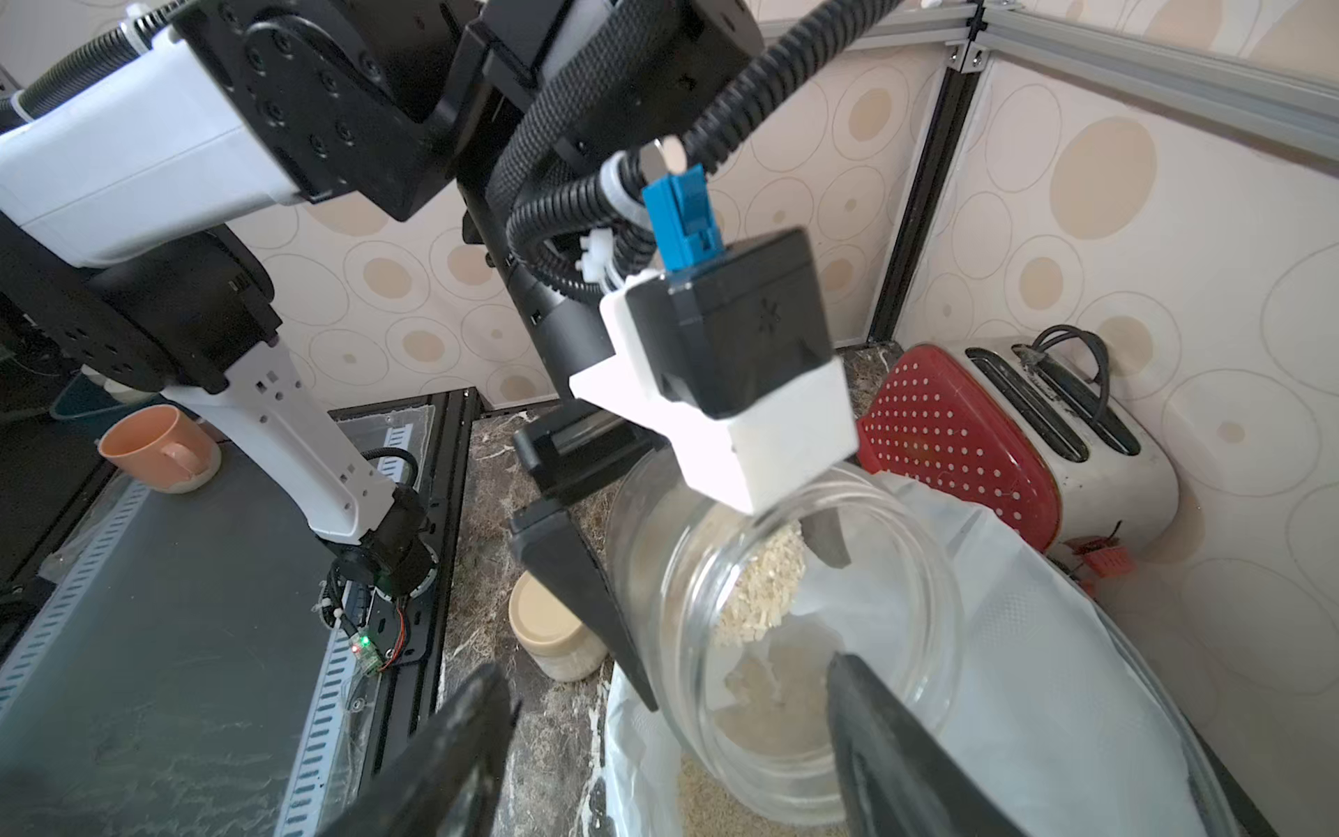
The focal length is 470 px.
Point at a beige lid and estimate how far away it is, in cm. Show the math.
Position in the image: (551, 632)
Opposite edges: (511, 595), (571, 651)
Apparent size = √((571 - 511)² + (651 - 595)²) = 82 px
True size ≈ 7.6 cm
Distance from the camera = focal length · true size / apparent size = 470 · 7.6 / 82 = 43.6 cm
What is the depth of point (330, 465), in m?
0.41
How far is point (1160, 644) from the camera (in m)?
0.48
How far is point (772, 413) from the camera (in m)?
0.09
